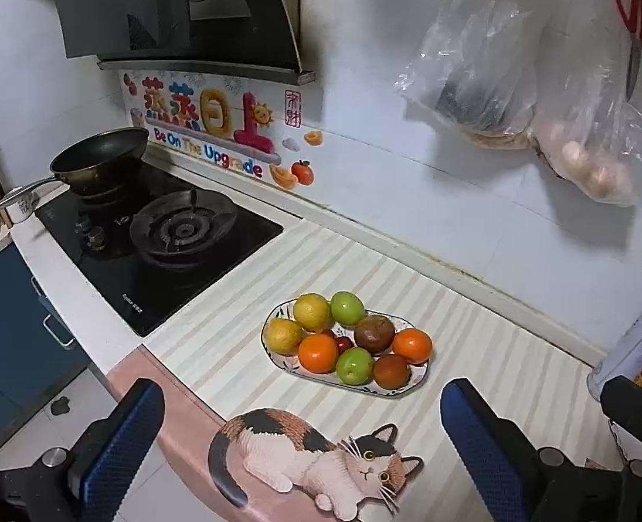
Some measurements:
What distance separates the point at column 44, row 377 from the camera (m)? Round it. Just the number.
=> 1.10
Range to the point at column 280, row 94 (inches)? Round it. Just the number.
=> 28
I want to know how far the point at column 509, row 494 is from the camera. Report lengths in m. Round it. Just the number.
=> 0.07
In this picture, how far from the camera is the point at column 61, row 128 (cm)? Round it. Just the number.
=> 92
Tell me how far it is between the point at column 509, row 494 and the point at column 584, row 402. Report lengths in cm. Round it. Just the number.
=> 67
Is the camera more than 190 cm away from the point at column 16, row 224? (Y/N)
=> N
